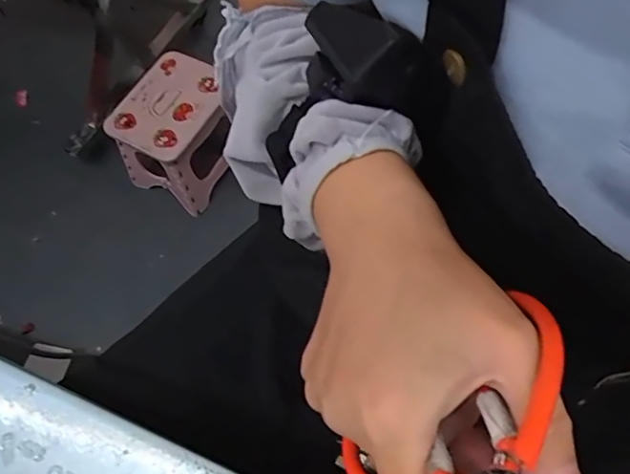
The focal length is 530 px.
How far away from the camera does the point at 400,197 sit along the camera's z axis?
0.218 meters

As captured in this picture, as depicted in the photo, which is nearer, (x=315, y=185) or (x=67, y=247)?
(x=315, y=185)

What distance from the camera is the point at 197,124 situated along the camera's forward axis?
99.1 centimetres

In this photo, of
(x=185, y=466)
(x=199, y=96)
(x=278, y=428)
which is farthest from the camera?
(x=199, y=96)

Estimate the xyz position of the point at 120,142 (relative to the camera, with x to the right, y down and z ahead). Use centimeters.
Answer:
(-36.3, -17.6, 99.4)

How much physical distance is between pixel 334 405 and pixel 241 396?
29.1 centimetres

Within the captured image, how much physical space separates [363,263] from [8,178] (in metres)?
1.076

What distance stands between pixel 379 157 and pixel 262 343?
270 millimetres

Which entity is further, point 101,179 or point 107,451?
point 101,179

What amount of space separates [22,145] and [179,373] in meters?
0.849

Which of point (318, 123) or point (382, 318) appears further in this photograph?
point (318, 123)

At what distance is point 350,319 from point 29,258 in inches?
40.69

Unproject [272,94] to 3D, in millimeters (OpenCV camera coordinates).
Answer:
(-21, -71, 264)

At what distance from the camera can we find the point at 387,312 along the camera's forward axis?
0.187 m

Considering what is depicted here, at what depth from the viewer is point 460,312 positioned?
0.589 feet

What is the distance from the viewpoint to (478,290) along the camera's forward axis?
186 mm

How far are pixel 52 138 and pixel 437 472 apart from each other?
1.184m

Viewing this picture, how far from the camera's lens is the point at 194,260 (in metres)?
1.108

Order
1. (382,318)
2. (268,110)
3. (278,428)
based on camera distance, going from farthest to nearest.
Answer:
(278,428)
(268,110)
(382,318)

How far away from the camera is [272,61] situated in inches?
10.71

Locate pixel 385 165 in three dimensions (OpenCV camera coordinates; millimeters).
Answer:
(30, -31, 230)

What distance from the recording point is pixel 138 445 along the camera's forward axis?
0.215 m

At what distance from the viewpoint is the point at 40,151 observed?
109.6 cm
